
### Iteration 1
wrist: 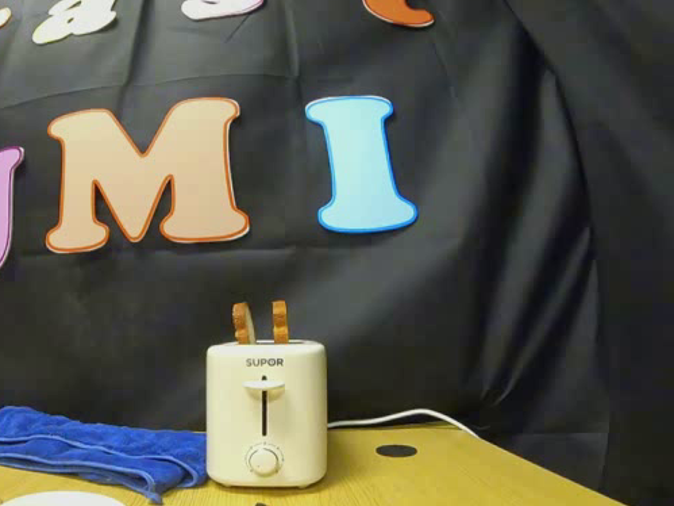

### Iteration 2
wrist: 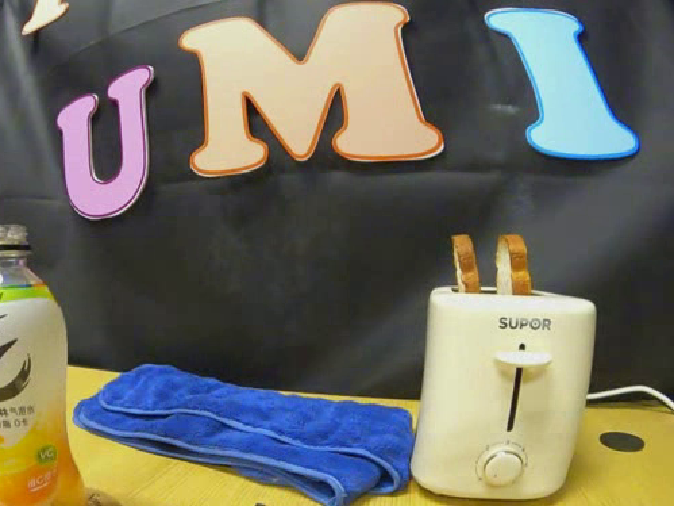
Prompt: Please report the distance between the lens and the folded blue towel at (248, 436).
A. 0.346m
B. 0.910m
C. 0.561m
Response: A

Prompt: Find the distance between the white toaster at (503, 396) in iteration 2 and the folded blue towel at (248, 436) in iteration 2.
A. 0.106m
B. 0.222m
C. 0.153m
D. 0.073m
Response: B

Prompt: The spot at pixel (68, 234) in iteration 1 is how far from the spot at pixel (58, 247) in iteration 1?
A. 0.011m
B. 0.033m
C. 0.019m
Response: B

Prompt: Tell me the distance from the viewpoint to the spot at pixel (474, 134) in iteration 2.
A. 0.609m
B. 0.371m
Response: A

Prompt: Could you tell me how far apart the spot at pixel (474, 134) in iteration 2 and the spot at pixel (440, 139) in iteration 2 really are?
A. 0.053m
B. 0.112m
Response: A

